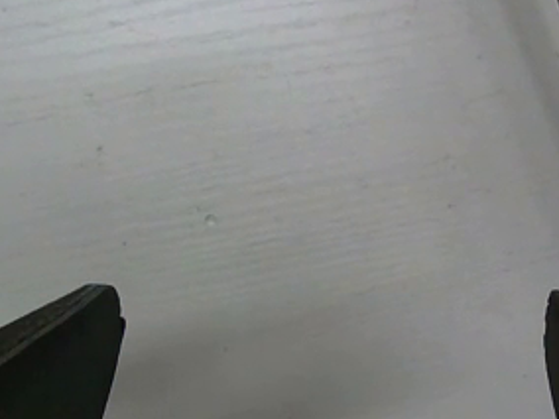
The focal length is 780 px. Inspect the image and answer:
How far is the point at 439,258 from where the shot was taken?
0.920 ft

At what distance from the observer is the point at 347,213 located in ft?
0.90

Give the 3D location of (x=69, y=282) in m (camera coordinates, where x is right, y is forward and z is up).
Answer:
(-0.069, 0.266, -0.024)

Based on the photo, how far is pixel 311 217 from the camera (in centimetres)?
27.2

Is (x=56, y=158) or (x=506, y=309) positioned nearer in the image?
(x=56, y=158)

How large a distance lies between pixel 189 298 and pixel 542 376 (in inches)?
5.52

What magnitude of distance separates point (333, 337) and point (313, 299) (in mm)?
16

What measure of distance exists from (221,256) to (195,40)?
0.240 feet

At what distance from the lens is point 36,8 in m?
0.25

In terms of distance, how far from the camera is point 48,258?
0.26 meters

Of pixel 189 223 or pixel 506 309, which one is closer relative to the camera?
pixel 189 223

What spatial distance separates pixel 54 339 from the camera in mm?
125

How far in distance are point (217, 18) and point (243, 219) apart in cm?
6.7

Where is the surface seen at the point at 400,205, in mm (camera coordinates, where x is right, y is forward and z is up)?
(44, 275, 1)

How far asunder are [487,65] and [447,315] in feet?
0.30

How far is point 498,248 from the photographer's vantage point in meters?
0.28

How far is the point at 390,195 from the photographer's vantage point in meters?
0.27

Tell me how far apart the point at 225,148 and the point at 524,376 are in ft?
0.48

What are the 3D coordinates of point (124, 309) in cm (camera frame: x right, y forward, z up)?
(-5.2, 26.9, -3.4)

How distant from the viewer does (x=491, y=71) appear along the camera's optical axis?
0.890 ft
